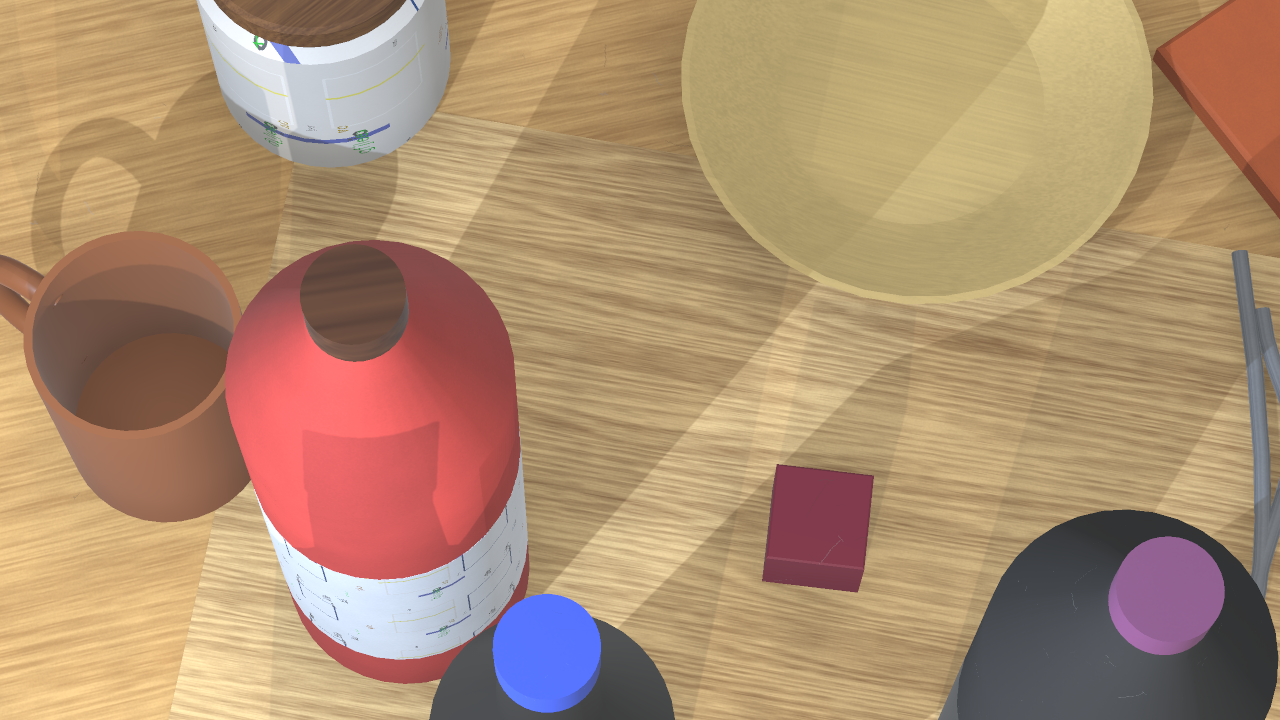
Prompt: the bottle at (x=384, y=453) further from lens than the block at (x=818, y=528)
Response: no

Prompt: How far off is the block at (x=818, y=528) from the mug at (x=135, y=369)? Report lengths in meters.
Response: 0.26

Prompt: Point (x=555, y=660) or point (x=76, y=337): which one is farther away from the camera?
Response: point (x=76, y=337)

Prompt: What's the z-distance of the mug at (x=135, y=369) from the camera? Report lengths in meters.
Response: 1.32

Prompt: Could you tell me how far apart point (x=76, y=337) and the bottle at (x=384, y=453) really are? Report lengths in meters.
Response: 0.26

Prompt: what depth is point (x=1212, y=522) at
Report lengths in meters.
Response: 1.32

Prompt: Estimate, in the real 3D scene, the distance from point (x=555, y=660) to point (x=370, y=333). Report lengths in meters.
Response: 0.11

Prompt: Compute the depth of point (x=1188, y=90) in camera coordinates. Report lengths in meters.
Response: 1.35

